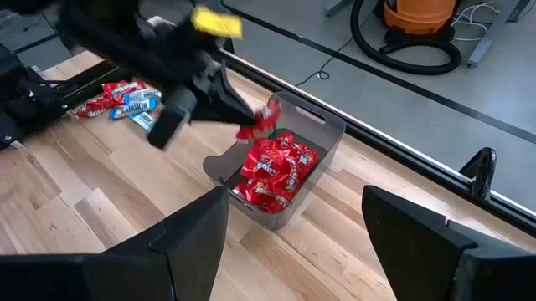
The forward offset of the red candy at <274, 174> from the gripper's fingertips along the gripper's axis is 26.9 cm.
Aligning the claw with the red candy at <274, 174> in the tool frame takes 1.0 cm to the left and 11.9 cm down.
